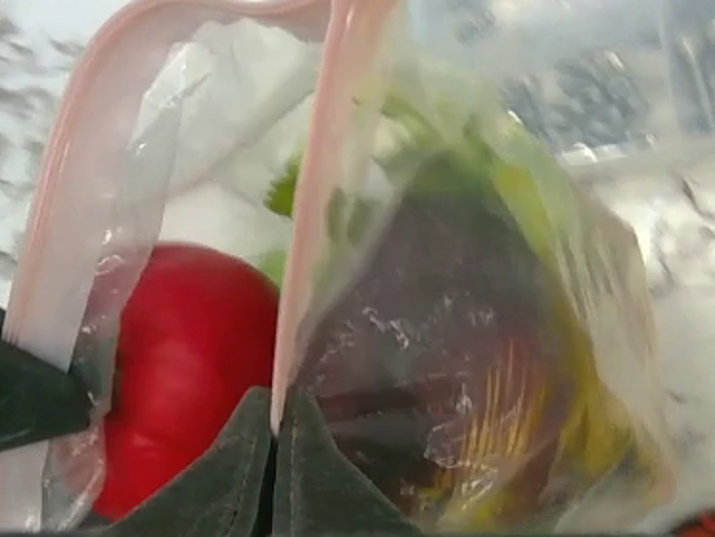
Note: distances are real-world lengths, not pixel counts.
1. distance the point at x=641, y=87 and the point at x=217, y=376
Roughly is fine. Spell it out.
Ten inches.
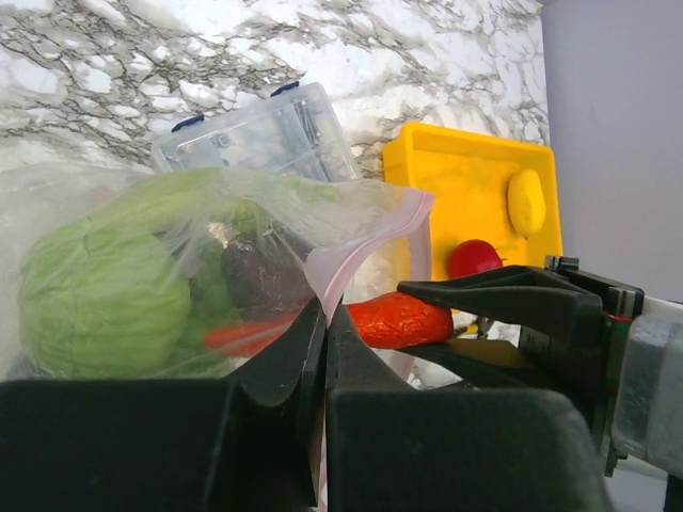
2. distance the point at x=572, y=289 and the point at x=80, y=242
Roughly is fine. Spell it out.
Ten inches.
